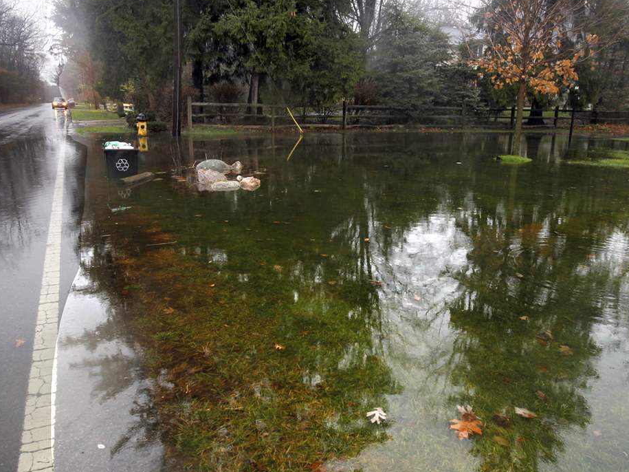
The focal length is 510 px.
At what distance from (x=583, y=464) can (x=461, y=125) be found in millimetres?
35133

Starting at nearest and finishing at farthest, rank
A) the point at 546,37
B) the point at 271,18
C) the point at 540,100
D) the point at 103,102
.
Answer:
the point at 546,37 < the point at 271,18 < the point at 540,100 < the point at 103,102

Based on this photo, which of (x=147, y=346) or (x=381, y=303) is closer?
(x=147, y=346)

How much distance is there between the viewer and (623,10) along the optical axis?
3025cm

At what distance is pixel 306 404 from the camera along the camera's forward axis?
334 cm

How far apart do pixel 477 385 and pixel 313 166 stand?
11.8m

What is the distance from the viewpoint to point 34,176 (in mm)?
12530

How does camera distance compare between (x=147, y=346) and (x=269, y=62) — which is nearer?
(x=147, y=346)

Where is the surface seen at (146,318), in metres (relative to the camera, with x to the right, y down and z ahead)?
(-1.51, 0.74, 4.62)

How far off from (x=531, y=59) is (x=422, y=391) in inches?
572

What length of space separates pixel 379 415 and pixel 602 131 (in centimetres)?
3735

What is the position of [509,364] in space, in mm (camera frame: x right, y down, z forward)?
(1502, 986, 3888)

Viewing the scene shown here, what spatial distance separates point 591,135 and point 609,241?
28541 mm

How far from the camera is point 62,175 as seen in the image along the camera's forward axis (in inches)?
498

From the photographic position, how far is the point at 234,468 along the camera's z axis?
9.10ft

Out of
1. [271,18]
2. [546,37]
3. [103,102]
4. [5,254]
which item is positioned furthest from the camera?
[103,102]

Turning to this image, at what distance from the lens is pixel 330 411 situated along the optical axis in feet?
10.7

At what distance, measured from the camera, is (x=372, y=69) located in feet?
108

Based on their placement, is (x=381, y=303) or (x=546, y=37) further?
(x=546, y=37)

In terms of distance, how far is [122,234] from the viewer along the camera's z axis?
7310 millimetres

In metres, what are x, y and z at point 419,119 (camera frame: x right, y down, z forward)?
(7.12, -7.89, 34.36)

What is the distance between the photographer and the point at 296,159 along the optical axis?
54.2 feet

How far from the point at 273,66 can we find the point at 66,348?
76.1ft
